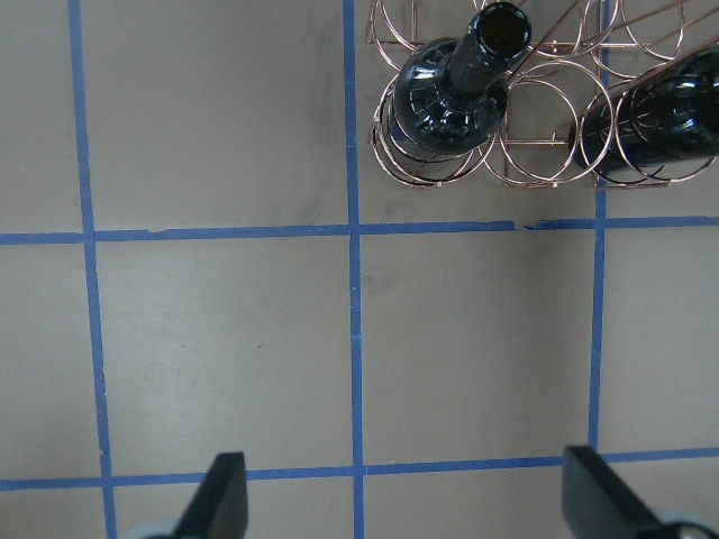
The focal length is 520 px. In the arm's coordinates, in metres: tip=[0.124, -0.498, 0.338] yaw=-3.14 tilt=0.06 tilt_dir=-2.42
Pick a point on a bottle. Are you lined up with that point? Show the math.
Bottle: at (451, 89)
Where the gripper would land: (361, 311)
Offset right in the picture ≈ 0.044 m
Offset up in the picture ≈ 0.150 m
Picture right, in the arm's axes = (cos(yaw), sin(yaw)) = (cos(-3.14), sin(-3.14)) = (-1.000, -0.002)
Picture up, in the arm's axes = (-sin(yaw), cos(yaw)) = (0.002, -1.000)
Move = offset right × picture right + offset up × picture up = 0.044 × (-1.000, -0.002) + 0.150 × (0.002, -1.000) = (-0.044, -0.150) m
Target = tip + move = (0.124, -0.498) + (-0.044, -0.150) = (0.080, -0.648) m
Length of the move = √((-0.044)² + (-0.150)²) = 0.156 m
Lined up (within 0.02 m)? 0.156 ≥ 0.02, so no
